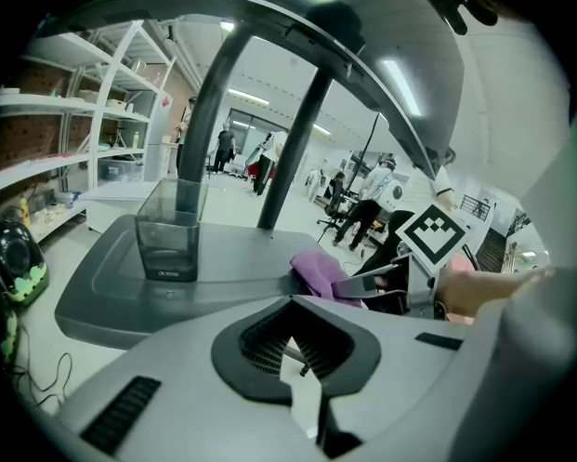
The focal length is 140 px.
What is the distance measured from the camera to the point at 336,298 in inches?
7.74

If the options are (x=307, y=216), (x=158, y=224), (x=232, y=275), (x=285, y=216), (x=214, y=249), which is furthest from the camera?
(x=307, y=216)

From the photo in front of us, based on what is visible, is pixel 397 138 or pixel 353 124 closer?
pixel 397 138

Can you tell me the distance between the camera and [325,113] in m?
3.305

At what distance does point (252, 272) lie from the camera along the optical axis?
213 millimetres

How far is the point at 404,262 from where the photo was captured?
128 mm

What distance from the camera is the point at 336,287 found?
198 millimetres

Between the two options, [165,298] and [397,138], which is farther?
[397,138]

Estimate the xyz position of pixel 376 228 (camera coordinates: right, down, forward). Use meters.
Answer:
(1.903, -0.056, 2.740)

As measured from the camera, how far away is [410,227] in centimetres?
13.0

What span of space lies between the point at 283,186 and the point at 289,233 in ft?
0.423

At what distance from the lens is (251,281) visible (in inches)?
7.75

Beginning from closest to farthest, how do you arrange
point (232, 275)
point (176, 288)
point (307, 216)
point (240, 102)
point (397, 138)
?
point (176, 288), point (232, 275), point (397, 138), point (307, 216), point (240, 102)

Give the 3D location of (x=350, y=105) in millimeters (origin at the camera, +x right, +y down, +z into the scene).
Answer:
(1472, -2939, 2455)

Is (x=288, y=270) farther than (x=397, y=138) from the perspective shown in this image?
No

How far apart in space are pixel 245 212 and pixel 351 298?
2.143 meters

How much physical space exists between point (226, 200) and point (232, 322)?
2531 millimetres

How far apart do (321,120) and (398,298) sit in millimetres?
5288

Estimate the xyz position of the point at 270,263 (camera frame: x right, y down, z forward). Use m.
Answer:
(-0.032, 0.059, 0.249)

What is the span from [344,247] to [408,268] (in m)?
2.346

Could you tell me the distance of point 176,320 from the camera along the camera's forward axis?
10.6cm

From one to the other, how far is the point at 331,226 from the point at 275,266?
2.775 metres

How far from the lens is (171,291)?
12.9 centimetres
